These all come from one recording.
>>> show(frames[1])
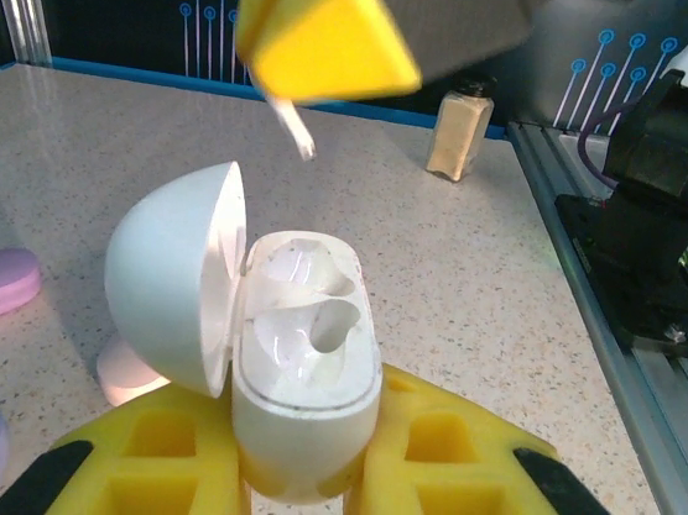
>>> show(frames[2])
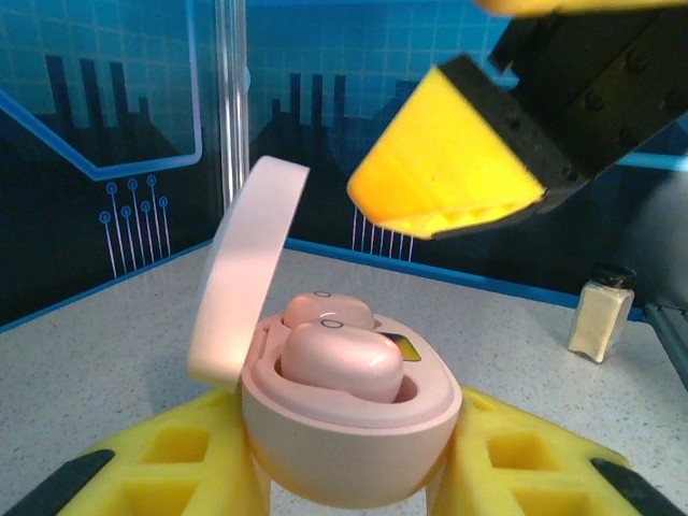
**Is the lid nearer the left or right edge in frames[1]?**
left

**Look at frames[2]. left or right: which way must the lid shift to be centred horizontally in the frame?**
left

